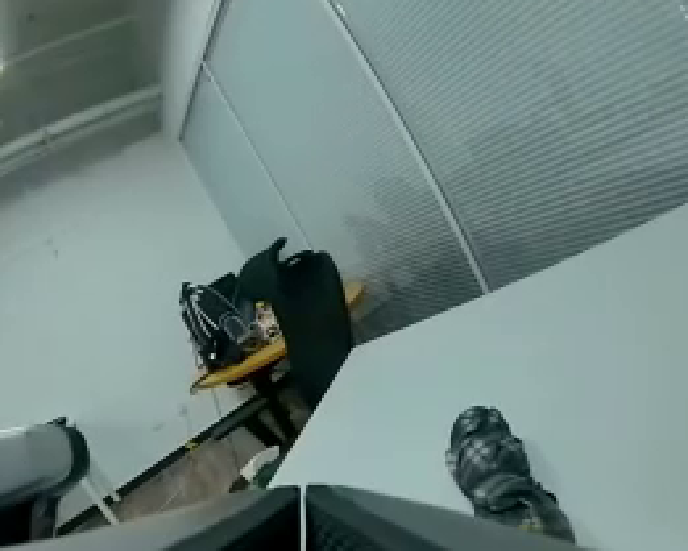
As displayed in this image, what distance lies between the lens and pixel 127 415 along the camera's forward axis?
2.539m

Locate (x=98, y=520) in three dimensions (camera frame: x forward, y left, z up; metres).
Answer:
(2.227, 1.687, -1.729)

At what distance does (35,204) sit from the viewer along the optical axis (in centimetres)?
243.9

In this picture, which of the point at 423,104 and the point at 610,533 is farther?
the point at 423,104

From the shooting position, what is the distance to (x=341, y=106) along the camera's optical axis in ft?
4.921

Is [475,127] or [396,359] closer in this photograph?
[396,359]

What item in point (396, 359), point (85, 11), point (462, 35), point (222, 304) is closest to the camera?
point (396, 359)

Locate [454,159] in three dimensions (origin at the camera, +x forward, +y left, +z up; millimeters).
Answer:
(1253, -362, 375)

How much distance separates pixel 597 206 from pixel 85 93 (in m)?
3.292

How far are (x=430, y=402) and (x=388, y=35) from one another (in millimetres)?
1140

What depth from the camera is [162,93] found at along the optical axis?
2.595 m

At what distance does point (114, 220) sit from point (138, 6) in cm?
153.7

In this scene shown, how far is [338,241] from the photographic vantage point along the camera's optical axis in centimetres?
195.6

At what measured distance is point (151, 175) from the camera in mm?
2830

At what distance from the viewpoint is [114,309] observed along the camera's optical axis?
8.509 feet

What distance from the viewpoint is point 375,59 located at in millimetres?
1268

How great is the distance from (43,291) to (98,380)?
76.2 cm

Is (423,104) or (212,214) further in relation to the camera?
(212,214)

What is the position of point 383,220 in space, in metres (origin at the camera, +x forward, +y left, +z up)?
(1.649, -0.166, 0.230)

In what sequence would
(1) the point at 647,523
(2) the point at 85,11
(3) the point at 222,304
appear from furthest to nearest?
(2) the point at 85,11 → (3) the point at 222,304 → (1) the point at 647,523

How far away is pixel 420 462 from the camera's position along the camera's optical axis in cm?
46.3

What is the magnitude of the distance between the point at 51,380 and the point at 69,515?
981 mm

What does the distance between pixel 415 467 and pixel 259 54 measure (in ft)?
6.007
